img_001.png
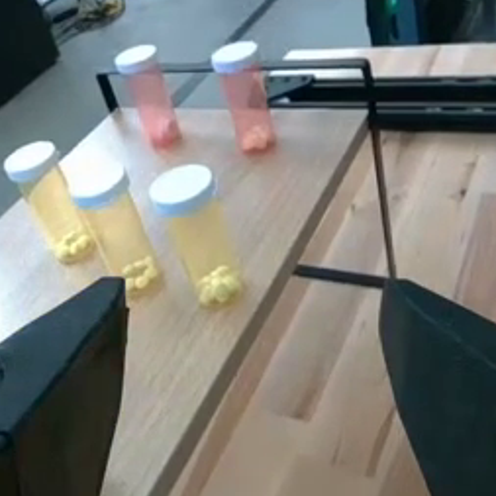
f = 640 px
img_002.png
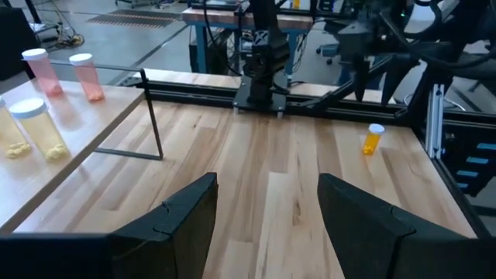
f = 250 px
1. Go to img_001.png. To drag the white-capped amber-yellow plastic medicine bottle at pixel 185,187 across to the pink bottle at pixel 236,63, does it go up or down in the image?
up
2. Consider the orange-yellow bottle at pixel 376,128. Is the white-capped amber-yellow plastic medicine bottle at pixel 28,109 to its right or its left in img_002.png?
left
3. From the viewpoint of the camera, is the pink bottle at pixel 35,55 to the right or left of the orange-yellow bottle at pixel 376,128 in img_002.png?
left
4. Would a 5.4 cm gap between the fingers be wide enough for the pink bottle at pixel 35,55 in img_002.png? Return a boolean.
True
